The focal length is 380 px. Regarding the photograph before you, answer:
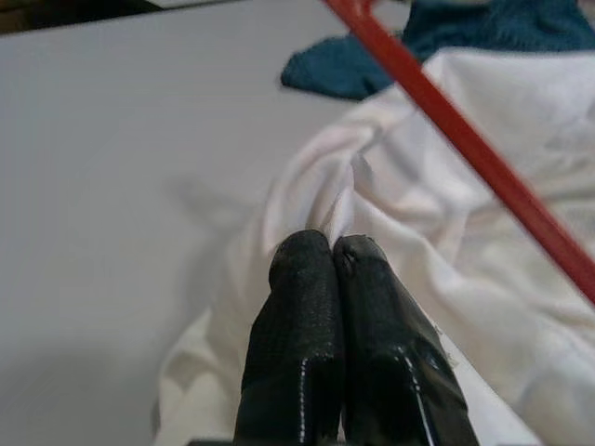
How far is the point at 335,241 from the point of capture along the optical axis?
0.309ft

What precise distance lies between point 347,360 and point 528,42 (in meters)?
0.433

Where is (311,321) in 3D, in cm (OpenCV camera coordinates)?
(0.2, 1.6, 6.2)

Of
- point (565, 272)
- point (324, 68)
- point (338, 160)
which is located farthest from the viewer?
point (324, 68)

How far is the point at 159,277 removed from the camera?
0.661 ft

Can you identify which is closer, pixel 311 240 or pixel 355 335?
pixel 355 335

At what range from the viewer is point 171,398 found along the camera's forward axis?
0.436 feet

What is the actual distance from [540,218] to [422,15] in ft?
1.475

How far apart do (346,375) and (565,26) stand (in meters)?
0.462

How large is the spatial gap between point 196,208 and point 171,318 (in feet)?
0.265

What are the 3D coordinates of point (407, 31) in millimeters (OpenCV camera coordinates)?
(138, -243, 469)

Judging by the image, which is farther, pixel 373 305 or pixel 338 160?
pixel 338 160

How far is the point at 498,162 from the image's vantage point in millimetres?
92

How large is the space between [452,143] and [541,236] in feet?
0.102

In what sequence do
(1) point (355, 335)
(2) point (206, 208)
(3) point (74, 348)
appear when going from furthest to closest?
(2) point (206, 208) → (3) point (74, 348) → (1) point (355, 335)

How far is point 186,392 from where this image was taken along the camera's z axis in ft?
0.427

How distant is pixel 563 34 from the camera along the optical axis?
0.371 metres

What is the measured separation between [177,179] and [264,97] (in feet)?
0.467

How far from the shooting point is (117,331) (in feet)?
0.577

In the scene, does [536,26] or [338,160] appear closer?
[338,160]

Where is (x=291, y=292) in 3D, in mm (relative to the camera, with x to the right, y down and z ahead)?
(-1, 12, 68)

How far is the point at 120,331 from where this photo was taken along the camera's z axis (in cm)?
17.6

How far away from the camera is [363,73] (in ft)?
1.219
